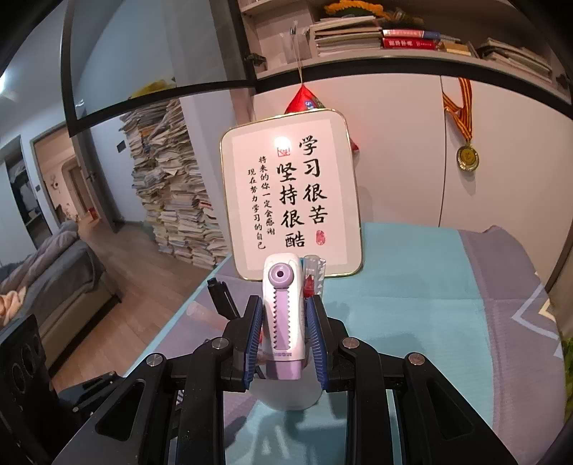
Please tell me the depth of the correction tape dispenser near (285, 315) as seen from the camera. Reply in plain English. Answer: The camera is 0.112 metres from the correction tape dispenser near (285, 315).
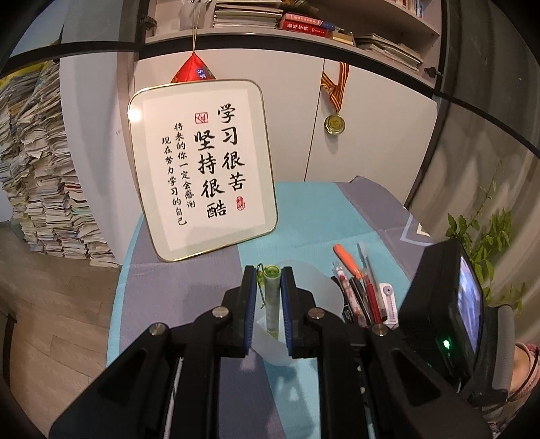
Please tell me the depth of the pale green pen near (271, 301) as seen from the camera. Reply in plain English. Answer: The camera is 0.120 metres from the pale green pen near (271, 301).
